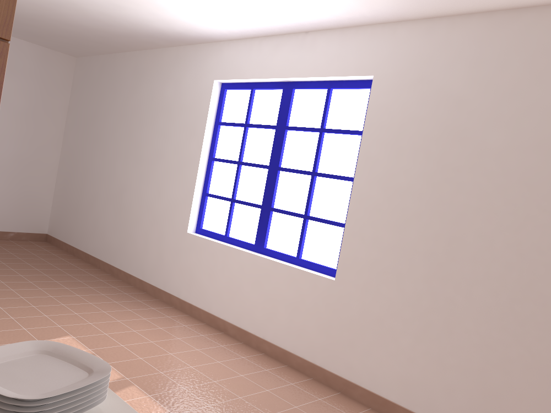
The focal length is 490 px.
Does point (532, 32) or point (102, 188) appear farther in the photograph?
point (102, 188)

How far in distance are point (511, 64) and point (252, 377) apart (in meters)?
2.48

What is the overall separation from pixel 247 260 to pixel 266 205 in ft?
1.57

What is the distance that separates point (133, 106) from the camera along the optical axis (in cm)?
541

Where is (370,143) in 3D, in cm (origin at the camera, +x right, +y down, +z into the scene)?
(64, -42, 330)

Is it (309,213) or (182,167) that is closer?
(309,213)

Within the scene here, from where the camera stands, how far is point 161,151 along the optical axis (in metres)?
4.96

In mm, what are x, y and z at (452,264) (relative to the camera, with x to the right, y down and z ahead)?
(1030, 336, 2854)

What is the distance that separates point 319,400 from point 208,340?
1105mm

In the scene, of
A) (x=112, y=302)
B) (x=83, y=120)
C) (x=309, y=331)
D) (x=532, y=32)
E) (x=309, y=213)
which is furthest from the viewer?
(x=83, y=120)

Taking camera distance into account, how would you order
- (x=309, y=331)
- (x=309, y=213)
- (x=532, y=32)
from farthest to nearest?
1. (x=309, y=213)
2. (x=309, y=331)
3. (x=532, y=32)

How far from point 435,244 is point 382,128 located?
85 centimetres

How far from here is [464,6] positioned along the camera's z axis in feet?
9.32

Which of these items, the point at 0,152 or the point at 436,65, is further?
the point at 0,152

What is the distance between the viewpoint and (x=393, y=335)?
306cm

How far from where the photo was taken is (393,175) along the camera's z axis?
3.16 m

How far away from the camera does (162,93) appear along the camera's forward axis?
5.05 meters

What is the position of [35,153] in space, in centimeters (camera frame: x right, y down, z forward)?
(-311, -68, 633)

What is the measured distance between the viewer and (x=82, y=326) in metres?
3.61

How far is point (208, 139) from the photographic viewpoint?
14.9ft

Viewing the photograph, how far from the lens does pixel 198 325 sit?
415 centimetres

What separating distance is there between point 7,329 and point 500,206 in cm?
322

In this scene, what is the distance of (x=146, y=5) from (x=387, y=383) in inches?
129
